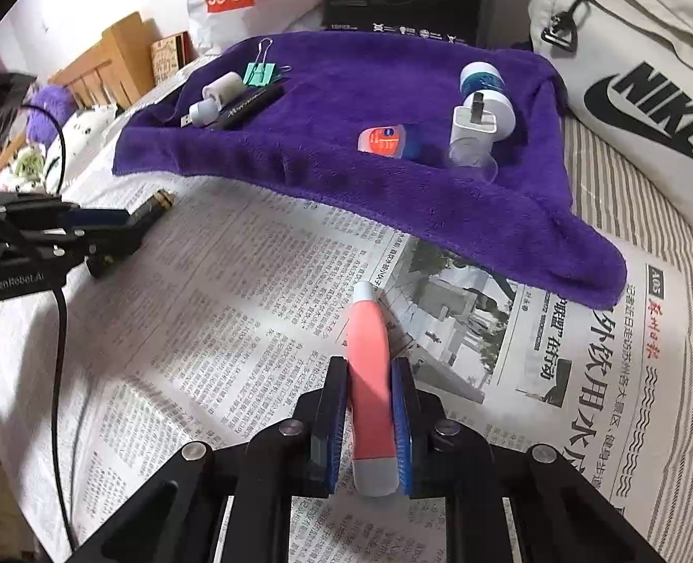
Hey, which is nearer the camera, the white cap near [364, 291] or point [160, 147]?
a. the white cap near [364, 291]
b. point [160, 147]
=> a. the white cap near [364, 291]
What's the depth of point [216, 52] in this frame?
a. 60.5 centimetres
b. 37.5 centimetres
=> b. 37.5 centimetres
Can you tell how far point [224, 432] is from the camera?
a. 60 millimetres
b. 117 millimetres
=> b. 117 millimetres
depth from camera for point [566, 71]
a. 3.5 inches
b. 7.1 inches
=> b. 7.1 inches
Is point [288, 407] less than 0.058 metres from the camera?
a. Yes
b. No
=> b. No
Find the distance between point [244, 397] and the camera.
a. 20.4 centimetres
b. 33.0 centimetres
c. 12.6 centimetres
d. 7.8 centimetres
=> c. 12.6 centimetres
